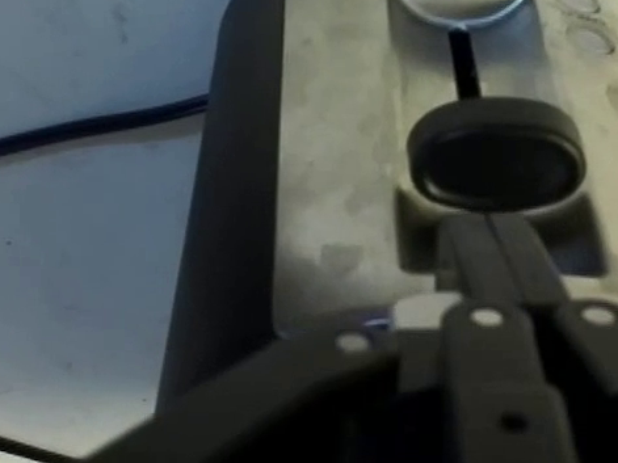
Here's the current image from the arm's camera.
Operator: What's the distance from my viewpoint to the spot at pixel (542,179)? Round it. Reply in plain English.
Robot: From the viewpoint of this photo, the spot at pixel (542,179) is 20 cm away.
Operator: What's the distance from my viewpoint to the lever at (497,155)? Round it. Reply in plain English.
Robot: From the viewpoint of this photo, the lever at (497,155) is 19 cm away.
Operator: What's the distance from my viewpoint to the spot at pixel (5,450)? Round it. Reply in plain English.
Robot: From the viewpoint of this photo, the spot at pixel (5,450) is 52 cm away.
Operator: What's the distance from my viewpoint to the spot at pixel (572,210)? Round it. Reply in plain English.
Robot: From the viewpoint of this photo, the spot at pixel (572,210) is 20 cm away.
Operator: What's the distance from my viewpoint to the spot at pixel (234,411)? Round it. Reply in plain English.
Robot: From the viewpoint of this photo, the spot at pixel (234,411) is 11 cm away.
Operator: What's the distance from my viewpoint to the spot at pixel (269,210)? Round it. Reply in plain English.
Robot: From the viewpoint of this photo, the spot at pixel (269,210) is 21 cm away.
